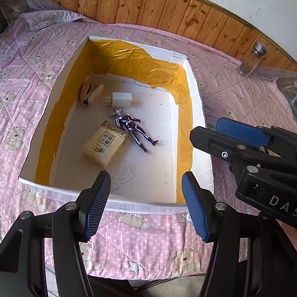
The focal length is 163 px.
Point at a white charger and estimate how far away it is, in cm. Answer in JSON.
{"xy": [122, 99], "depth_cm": 33.7}
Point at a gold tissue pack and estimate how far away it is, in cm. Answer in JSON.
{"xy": [104, 144], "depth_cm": 27.7}
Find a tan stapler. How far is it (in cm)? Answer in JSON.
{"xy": [90, 90], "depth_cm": 34.6}
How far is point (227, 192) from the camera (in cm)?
31.1
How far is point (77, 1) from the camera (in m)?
0.479
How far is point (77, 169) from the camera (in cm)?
26.8
